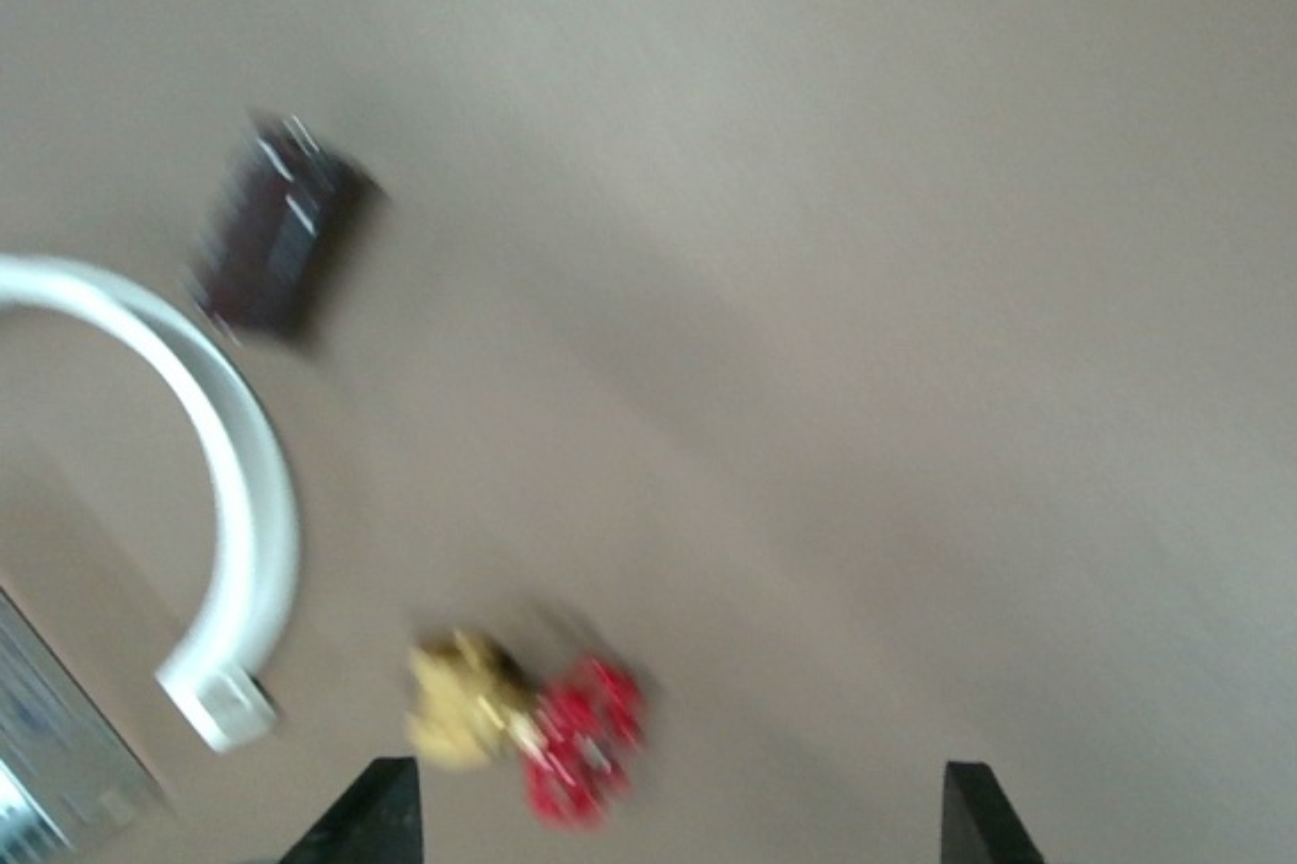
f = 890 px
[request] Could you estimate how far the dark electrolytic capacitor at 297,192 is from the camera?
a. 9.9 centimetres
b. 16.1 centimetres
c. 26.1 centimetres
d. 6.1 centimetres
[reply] c
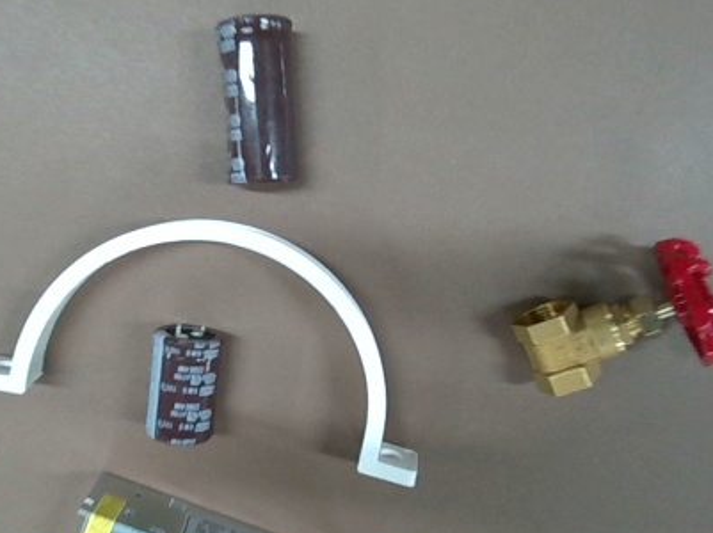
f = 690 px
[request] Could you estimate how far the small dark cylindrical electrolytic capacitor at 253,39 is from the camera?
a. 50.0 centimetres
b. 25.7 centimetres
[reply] b
